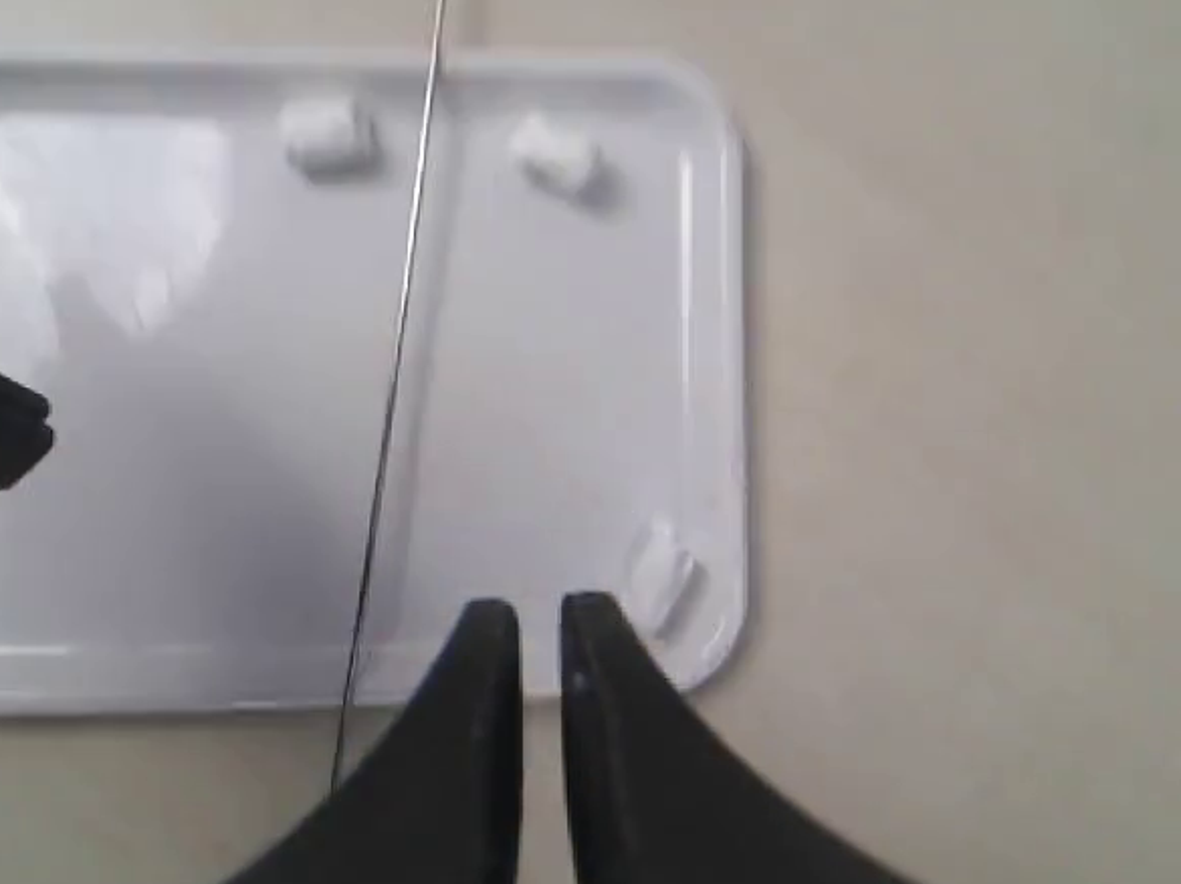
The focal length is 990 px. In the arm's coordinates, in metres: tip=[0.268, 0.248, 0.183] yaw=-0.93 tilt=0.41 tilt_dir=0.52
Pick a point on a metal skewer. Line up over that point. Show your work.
Metal skewer: at (410, 249)
Spot straight below the gripper: (492, 537)
Offset right in the picture ≈ -0.029 m
Offset up in the picture ≈ 0.094 m
Picture right, in the arm's axes = (cos(yaw), sin(yaw)) = (cos(-0.93), sin(-0.93)) = (0.598, -0.802)
Picture up, in the arm's axes = (-sin(yaw), cos(yaw)) = (0.802, 0.598)
Move = offset right × picture right + offset up × picture up = -0.029 × (0.598, -0.802) + 0.094 × (0.802, 0.598) = (0.058, 0.079) m
New position = tip + move = (0.268, 0.248) + (0.058, 0.079) = (0.326, 0.327) m
Distance to move = √(0.058² + 0.079²) = 0.098 m
Lined up to begin with (within 0.02 m)? 0.098 ≥ 0.02, so no
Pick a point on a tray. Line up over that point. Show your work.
Tray: at (112, 235)
Spot straight below the gripper: (492, 537)
Offset right in the picture ≈ -0.123 m
Offset up in the picture ≈ 0.096 m
Picture right, in the arm's axes = (cos(yaw), sin(yaw)) = (cos(-0.93), sin(-0.93)) = (0.598, -0.802)
Picture up, in the arm's axes = (-sin(yaw), cos(yaw)) = (0.802, 0.598)
Move = offset right × picture right + offset up × picture up = -0.123 × (0.598, -0.802) + 0.096 × (0.802, 0.598) = (0.003, 0.156) m
New position = tip + move = (0.268, 0.248) + (0.003, 0.156) = (0.271, 0.404) m
Distance to move = √(0.003² + 0.156²) = 0.156 m
Lined up to begin with (within 0.02 m)? 0.156 ≥ 0.02, so no
